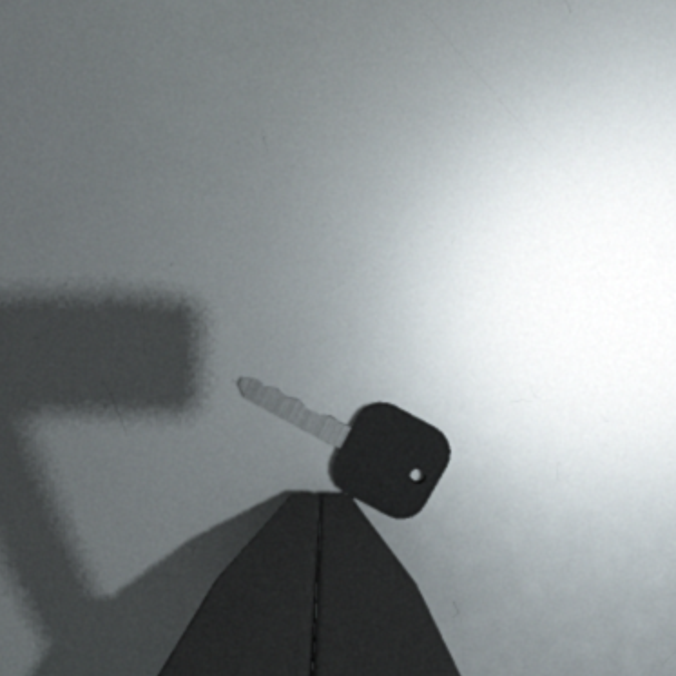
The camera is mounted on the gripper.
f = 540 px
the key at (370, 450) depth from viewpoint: 13.8 cm
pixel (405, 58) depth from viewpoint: 13.8 cm
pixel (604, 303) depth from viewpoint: 13.4 cm
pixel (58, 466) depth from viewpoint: 15.1 cm
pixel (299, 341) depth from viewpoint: 14.3 cm
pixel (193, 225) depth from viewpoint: 14.5 cm
